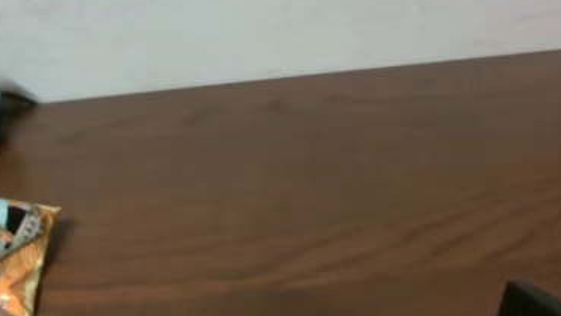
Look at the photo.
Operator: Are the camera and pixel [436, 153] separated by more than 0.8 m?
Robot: No.
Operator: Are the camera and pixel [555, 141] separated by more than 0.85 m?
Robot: No.
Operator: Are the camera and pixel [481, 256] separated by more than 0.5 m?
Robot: No.
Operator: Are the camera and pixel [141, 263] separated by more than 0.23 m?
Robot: Yes.
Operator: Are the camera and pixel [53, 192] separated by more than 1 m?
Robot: No.
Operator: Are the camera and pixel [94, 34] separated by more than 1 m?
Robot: No.
